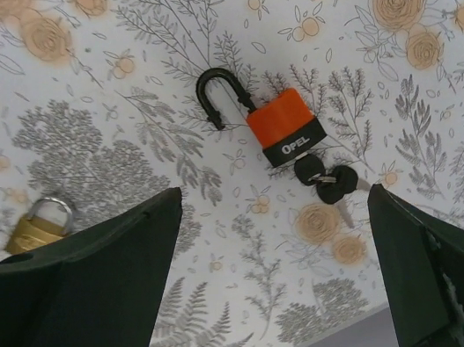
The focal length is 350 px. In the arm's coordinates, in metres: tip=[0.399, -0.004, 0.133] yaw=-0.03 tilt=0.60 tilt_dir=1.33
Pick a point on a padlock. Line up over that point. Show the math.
Padlock: pixel (34, 232)
Going straight down, the gripper lands at: (257, 138)
Gap right in the image ≈ -0.167 m
Gap up in the image ≈ -0.070 m
Image right, in the arm's axes = (cos(yaw), sin(yaw)) = (cos(-0.03), sin(-0.03)) = (1.000, -0.030)
Image up, in the arm's axes = (-sin(yaw), cos(yaw)) = (0.030, 1.000)
Move = gap right · image right + gap up · image up = -0.167 · (1.000, -0.030) + (-0.070) · (0.030, 1.000) = (-0.169, -0.065) m
Target = tip + move = (0.399, -0.004) + (-0.169, -0.065) = (0.230, -0.069) m
Distance to move = √((-0.169)² + (-0.065)²) = 0.181 m
Lined up before the move (within 0.02 m)? 0.181 ≥ 0.02, so no
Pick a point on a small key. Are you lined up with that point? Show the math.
Small key: pixel (308, 168)
Going straight down, the gripper lands at: (257, 138)
Gap right in the image ≈ 0.038 m
Gap up in the image ≈ -0.025 m
Image right, in the arm's axes = (cos(yaw), sin(yaw)) = (cos(-0.03), sin(-0.03)) = (1.000, -0.030)
Image up, in the arm's axes = (-sin(yaw), cos(yaw)) = (0.030, 1.000)
Move = gap right · image right + gap up · image up = 0.038 · (1.000, -0.030) + (-0.025) · (0.030, 1.000) = (0.037, -0.026) m
Target = tip + move = (0.399, -0.004) + (0.037, -0.026) = (0.436, -0.030) m
Distance to move = √(0.037² + (-0.026)²) = 0.045 m
Lined up (within 0.02 m)? 0.045 ≥ 0.02, so no
